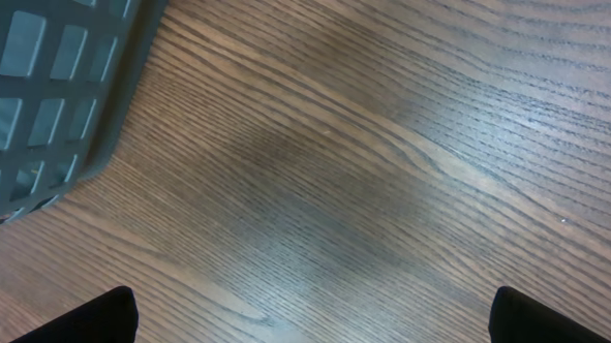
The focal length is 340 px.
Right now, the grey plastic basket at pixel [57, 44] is 6.3 in from the gripper tips.
